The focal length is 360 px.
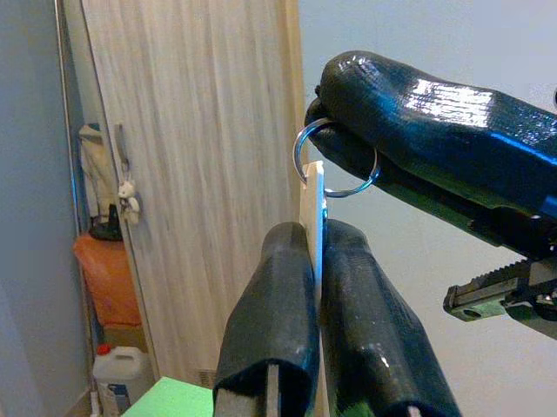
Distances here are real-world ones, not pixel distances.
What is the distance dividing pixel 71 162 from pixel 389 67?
111.5 centimetres

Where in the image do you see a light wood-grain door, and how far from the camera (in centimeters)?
(200, 175), 82.2 centimeters

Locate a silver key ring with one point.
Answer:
[335, 160]

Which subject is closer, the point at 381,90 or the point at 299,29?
the point at 381,90

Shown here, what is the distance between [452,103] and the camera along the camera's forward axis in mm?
89

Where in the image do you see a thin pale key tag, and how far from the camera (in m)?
(313, 204), 0.086 m

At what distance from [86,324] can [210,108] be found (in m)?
0.767

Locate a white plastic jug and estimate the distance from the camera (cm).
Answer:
(122,379), 98.4 cm

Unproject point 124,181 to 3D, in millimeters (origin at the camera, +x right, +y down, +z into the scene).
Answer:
(-378, -64, 853)

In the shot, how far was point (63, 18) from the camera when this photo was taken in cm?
95.4

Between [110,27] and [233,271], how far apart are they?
23.93 inches

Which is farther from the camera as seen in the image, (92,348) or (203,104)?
(92,348)

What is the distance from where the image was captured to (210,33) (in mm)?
715

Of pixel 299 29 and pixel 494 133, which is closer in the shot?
pixel 494 133

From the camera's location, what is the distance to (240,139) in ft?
2.557

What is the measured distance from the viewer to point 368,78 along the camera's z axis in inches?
3.46

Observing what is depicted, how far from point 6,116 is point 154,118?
381 mm

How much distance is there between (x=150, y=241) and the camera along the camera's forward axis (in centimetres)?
89.1

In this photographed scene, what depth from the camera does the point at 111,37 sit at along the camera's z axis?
753 mm

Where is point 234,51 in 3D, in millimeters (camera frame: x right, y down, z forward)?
(-96, -317, 718)

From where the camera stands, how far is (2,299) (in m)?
0.848
